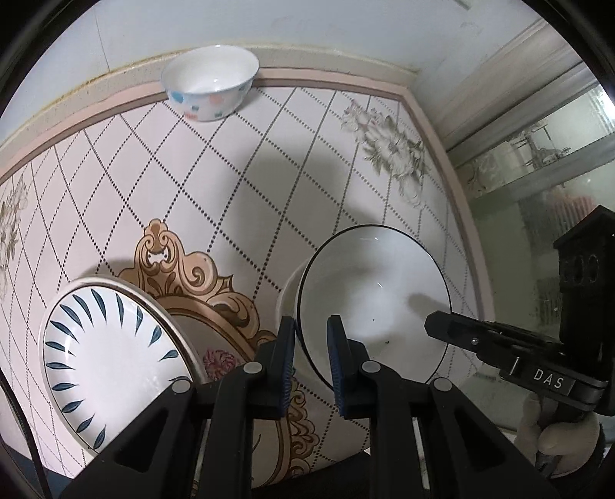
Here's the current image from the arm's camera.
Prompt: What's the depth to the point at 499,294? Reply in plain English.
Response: The point at 499,294 sits 41.2 cm from the camera.

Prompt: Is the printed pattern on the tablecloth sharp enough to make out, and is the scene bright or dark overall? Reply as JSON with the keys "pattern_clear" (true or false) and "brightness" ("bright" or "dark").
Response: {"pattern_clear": true, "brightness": "bright"}

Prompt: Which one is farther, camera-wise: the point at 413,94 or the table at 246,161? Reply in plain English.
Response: Of the two, the point at 413,94 and the table at 246,161, the farther is the point at 413,94.

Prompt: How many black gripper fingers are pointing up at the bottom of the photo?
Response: There are two black gripper fingers.

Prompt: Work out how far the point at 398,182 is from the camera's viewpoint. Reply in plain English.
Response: The point at 398,182 sits 30.8 cm from the camera.

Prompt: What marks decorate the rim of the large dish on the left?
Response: Its rim has blue leaf-shaped or teardrop-shaped marks.

